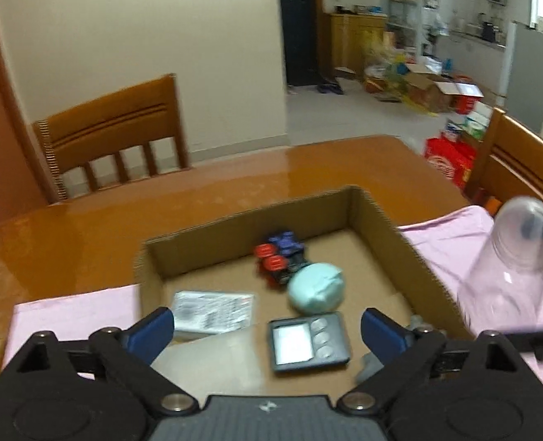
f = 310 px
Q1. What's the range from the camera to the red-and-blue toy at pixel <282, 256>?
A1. about 32.3 cm

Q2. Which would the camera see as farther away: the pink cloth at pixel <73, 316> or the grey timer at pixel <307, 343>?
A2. the pink cloth

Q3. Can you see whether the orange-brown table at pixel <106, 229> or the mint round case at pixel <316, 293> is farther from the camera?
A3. the orange-brown table

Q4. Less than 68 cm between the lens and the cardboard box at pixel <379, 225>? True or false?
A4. true

